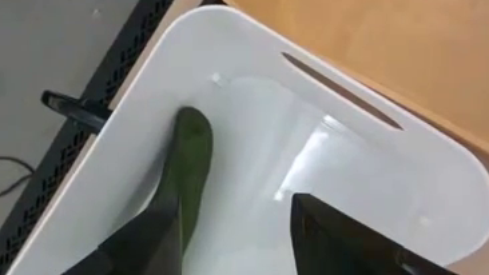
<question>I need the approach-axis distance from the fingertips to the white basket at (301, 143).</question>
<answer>0.123m.</answer>
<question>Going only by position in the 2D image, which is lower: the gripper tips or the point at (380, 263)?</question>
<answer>The point at (380, 263).</answer>
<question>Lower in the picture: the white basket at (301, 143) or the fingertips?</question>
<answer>The fingertips.</answer>
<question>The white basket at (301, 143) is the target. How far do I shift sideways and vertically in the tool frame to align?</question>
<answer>0.046m right / 0.026m down.</answer>
